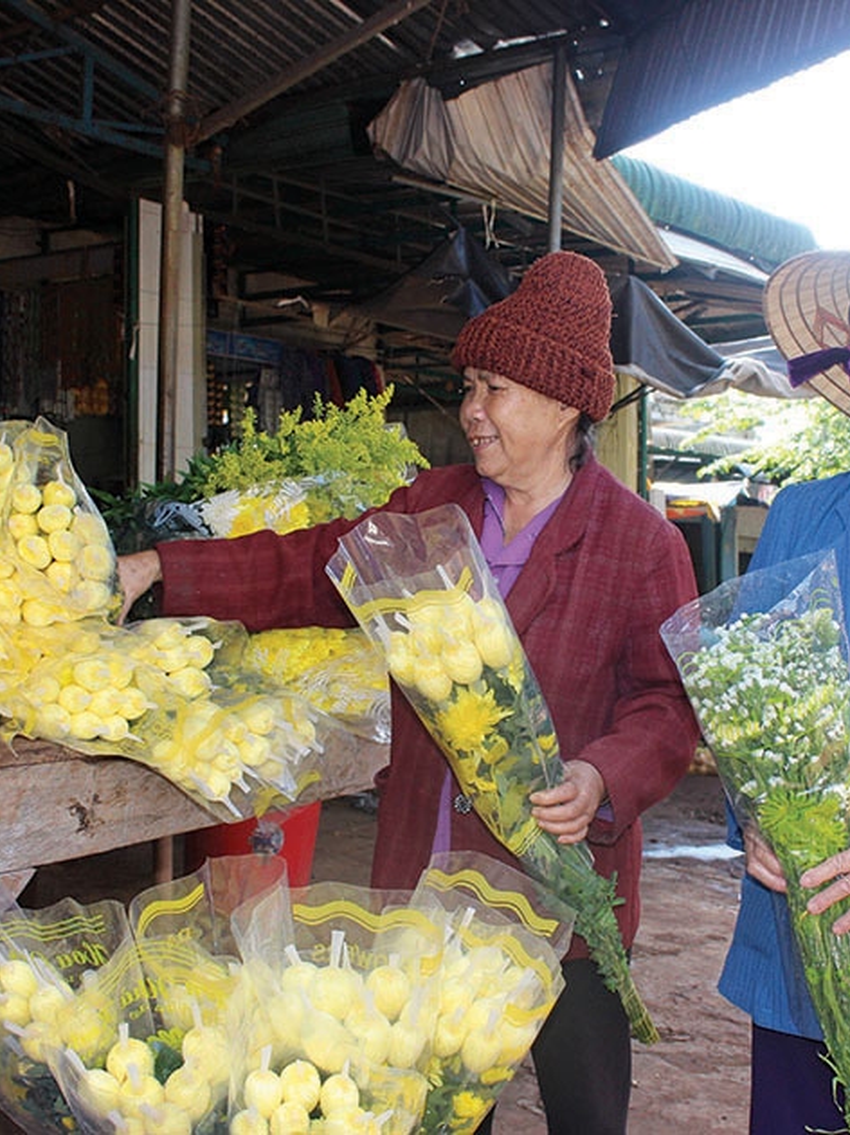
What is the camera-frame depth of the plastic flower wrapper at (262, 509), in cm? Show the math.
Opposite edges: (200, 516), (309, 507)
Real size parallel to the image plane ≈ 23.0 cm
Apparent size = √((309 - 200)² + (516 - 507)²) = 109 px
Focal length ≈ 1200 px
Distance from the camera = focal length · real size / apparent size = 1200 · 23.0 / 109 = 253.2 cm
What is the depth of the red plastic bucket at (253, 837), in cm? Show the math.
Opposite edges: (186, 836), (315, 852)
Real size parallel to the image plane ≈ 33.3 cm
Apparent size = √((315 - 186)² + (852 - 836)²) = 130 px
Distance from the camera = focal length · real size / apparent size = 1200 · 33.3 / 130 = 307.4 cm
